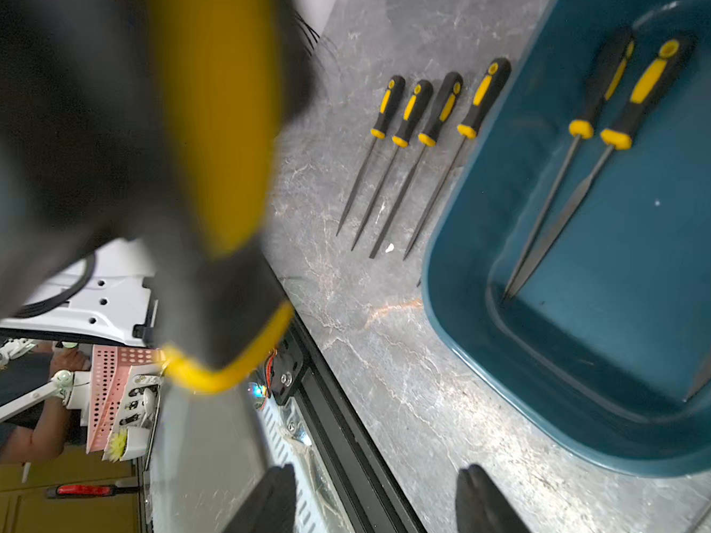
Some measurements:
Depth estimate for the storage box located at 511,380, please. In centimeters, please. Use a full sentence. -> Measured from the camera, the storage box located at 511,380 is 18.1 cm away.
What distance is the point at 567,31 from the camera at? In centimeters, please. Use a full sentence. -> The photo places the point at 567,31 at a depth of 21.1 cm.
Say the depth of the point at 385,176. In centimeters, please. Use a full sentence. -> From where the picture was taken, the point at 385,176 is about 38.2 cm away.
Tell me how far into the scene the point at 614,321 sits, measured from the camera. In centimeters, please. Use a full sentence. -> The camera sees the point at 614,321 at a depth of 19.6 cm.
